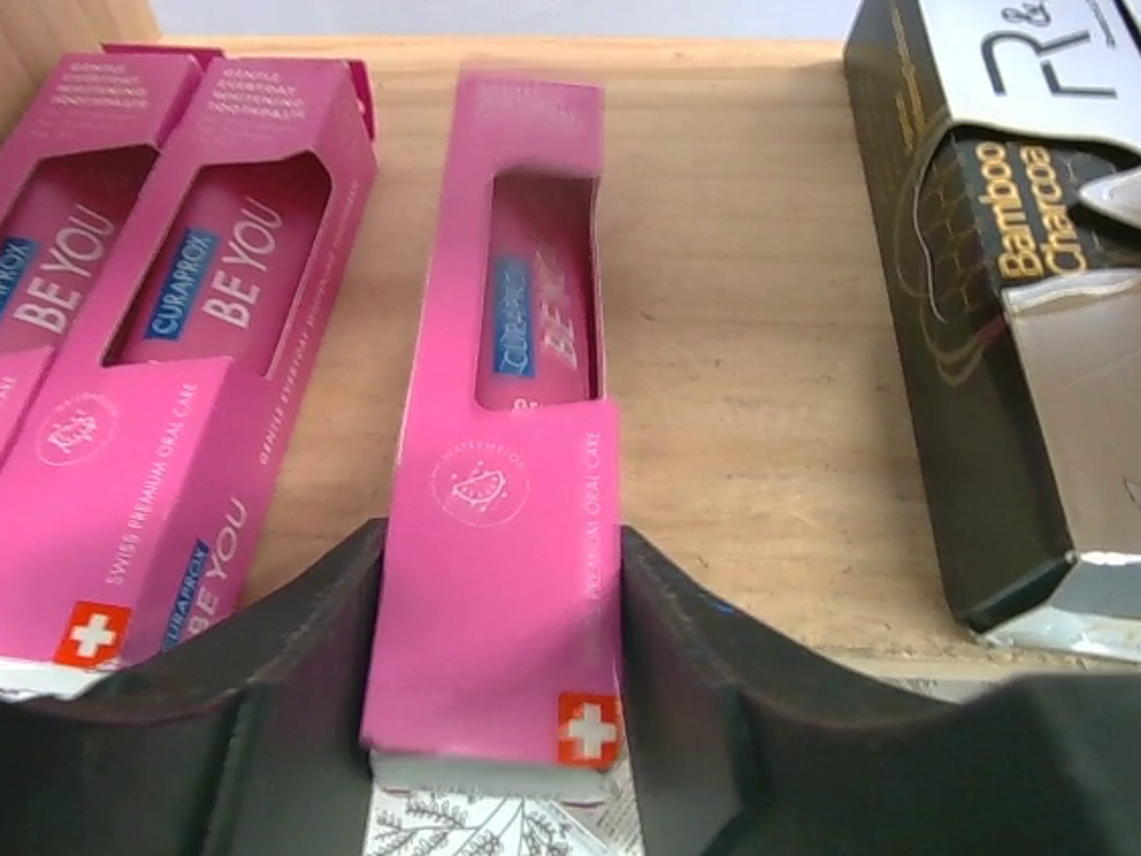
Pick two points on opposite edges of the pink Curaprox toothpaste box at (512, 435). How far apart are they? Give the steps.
Real size: about 3.8 cm
Edges: (403, 427), (619, 443)
Size in the image = sqrt((619 - 403)^2 + (443 - 427)^2) = 217 px
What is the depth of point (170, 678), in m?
0.076
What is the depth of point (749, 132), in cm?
23.1
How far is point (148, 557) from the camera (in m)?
0.133
